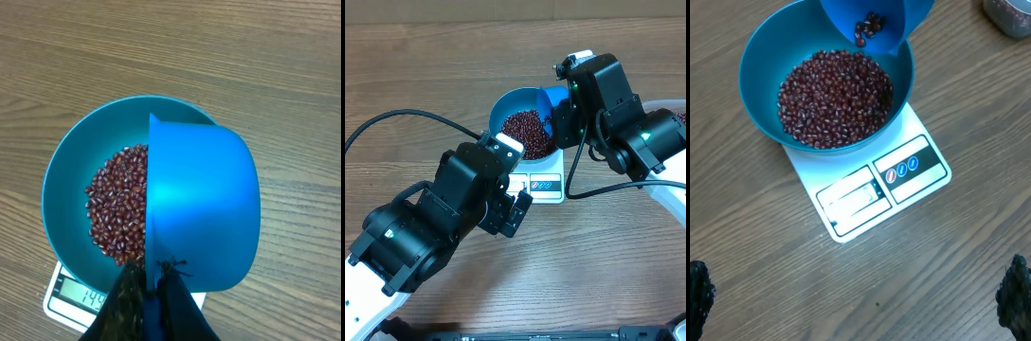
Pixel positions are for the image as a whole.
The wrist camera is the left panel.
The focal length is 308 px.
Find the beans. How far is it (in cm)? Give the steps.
Pixel: (111, 213)
Edge pixels: (113, 259), (117, 153)
Size in pixels = sqrt((117 - 113)^2 + (259 - 153)^2) = 106 px
Physical size: about 10.4 cm
Depth = focal length * physical size / size in pixels = 308 * 10.4 / 106 = 30.2 cm
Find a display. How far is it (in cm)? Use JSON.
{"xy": [80, 295], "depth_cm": 31.2}
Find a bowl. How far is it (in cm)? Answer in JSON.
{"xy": [68, 171], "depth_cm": 28.3}
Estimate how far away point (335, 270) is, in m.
0.301
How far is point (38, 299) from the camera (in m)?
0.331
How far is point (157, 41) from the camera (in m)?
0.407
